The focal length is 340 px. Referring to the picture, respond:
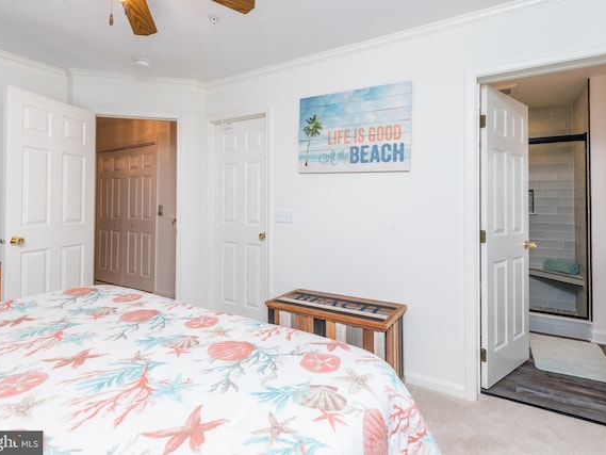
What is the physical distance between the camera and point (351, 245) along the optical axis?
2.54 metres

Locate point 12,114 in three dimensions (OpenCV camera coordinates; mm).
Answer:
(-2020, -785, 2410)

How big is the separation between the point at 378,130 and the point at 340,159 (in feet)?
1.13

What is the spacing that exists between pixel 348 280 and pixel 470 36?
1.79 m

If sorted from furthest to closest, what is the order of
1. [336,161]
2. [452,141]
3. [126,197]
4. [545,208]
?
[126,197] → [545,208] → [336,161] → [452,141]

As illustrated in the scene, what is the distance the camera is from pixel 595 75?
2919 millimetres

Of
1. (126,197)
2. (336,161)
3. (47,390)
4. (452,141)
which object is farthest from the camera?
(126,197)

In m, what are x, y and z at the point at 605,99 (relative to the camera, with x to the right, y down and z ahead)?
(2.68, -1.13, 2.96)

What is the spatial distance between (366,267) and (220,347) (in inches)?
61.2

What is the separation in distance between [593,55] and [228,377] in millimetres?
2343

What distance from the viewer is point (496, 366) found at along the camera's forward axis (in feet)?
7.42

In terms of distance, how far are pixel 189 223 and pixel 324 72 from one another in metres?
1.85

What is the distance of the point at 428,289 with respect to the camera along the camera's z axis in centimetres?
224

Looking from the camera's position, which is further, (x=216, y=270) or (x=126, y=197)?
(x=126, y=197)

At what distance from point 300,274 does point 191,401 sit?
79.3 inches

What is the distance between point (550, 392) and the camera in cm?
215

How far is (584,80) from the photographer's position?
3.03m

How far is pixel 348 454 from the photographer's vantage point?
671 millimetres

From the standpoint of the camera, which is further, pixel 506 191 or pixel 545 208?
pixel 545 208

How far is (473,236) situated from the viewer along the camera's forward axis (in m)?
2.10

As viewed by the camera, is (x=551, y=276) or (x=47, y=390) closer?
(x=47, y=390)

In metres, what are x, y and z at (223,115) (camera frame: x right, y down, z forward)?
(-0.75, -1.05, 3.23)

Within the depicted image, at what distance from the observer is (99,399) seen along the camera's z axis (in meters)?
0.79
